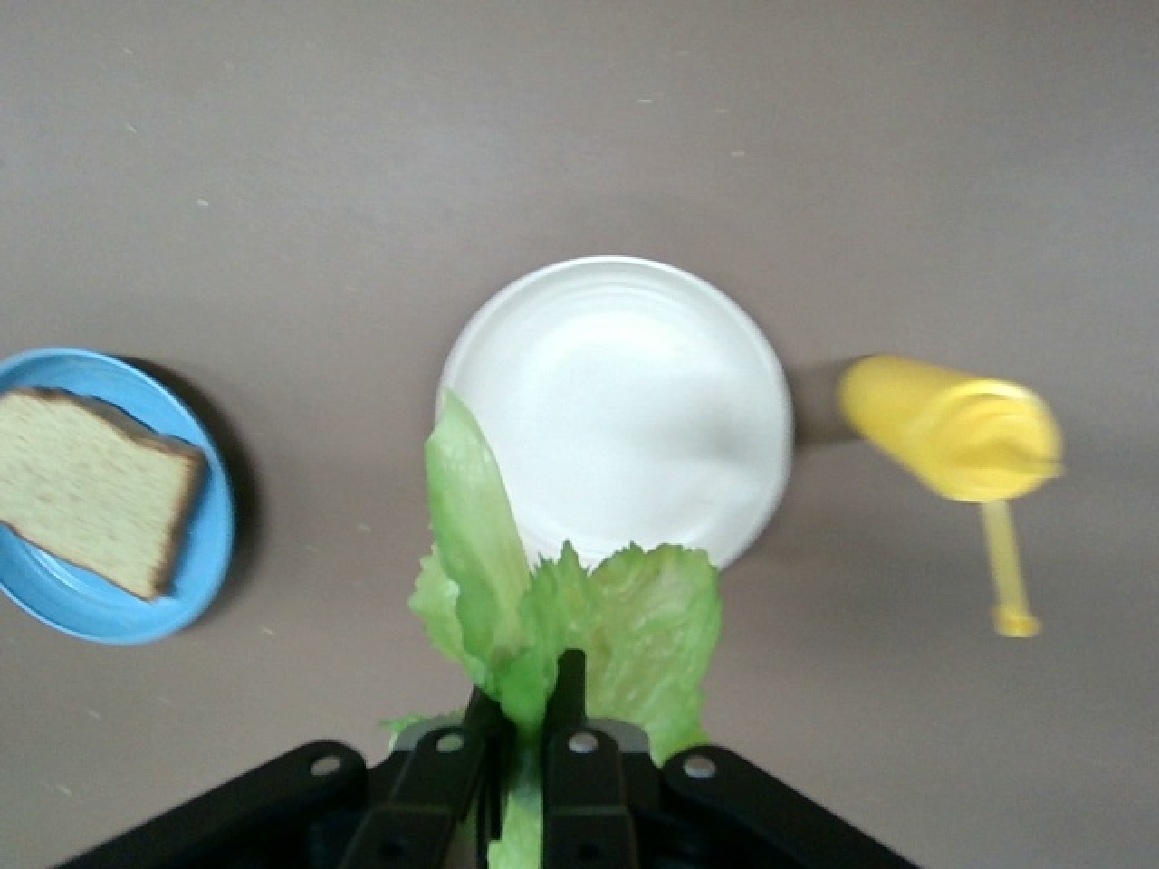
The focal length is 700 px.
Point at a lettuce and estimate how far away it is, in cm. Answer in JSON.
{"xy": [497, 614], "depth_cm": 14.8}
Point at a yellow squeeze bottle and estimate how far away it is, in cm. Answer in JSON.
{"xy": [980, 439], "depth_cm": 25.5}
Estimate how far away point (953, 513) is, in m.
0.408
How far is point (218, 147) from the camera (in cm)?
42.0
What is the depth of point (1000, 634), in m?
0.419
